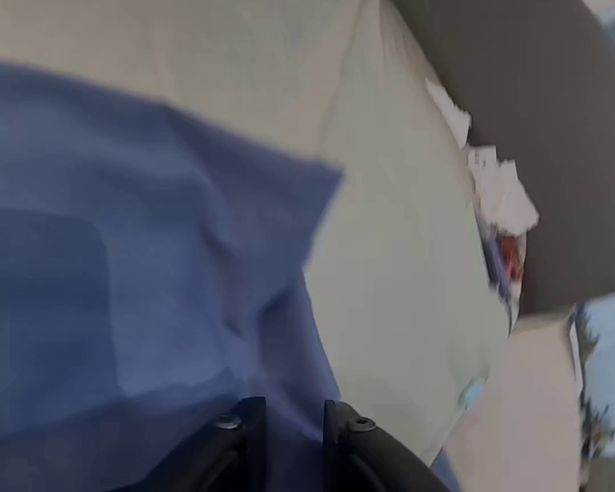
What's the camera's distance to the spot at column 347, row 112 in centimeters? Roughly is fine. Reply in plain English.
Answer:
The spot at column 347, row 112 sits about 29 cm away.
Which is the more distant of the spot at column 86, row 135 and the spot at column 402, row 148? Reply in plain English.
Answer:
The spot at column 402, row 148 is the more distant one.
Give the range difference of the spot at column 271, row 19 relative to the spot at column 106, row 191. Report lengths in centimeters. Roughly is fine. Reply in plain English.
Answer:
The spot at column 271, row 19 sits 14 cm further back.
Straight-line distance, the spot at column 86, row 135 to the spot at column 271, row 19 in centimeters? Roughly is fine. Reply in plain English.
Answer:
Looks like 23 cm.
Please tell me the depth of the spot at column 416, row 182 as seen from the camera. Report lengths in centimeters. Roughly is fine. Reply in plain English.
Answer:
About 36 cm.
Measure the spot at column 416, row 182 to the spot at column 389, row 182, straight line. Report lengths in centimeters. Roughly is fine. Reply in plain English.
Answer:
The distance is about 7 cm.
